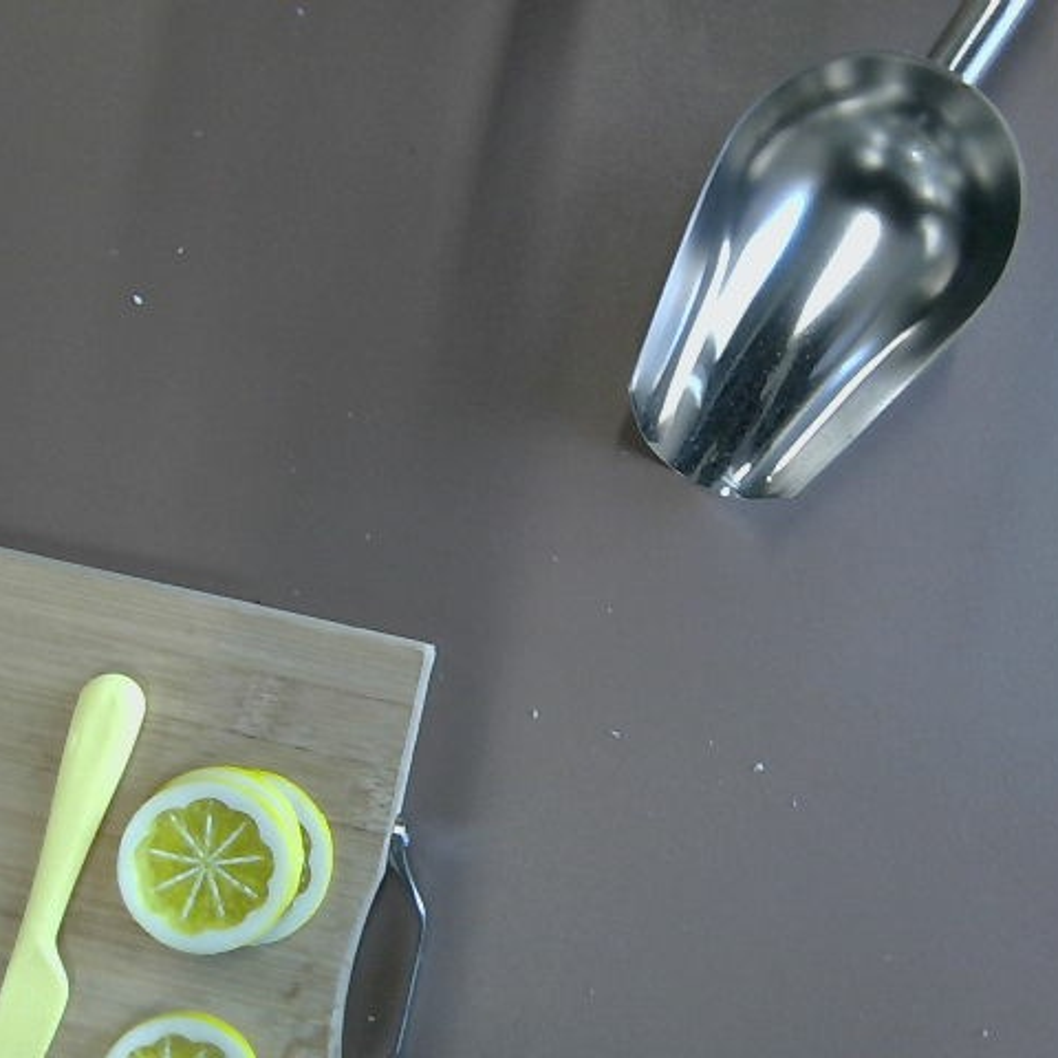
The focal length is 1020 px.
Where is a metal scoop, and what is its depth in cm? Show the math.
Position in the image: (851, 230)
Edges: (739, 494), (925, 60)
Apparent span = sqrt((925 - 739)^2 + (494 - 60)^2) = 472 px
Real span: about 14.4 cm
Distance from the camera = focal length * real span / apparent span = 1020 * 14.4 / 472 = 31.1 cm
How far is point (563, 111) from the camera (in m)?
0.360
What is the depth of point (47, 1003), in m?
0.343
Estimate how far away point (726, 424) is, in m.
0.341
